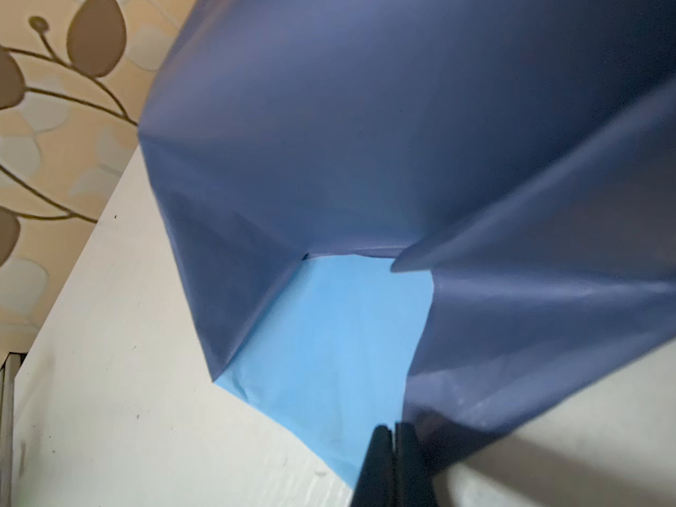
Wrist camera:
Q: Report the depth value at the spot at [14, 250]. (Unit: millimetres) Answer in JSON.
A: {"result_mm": 528}
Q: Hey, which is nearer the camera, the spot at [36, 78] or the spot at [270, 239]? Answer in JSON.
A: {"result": "spot at [270, 239]"}
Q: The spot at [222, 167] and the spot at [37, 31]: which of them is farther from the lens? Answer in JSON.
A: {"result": "spot at [37, 31]"}
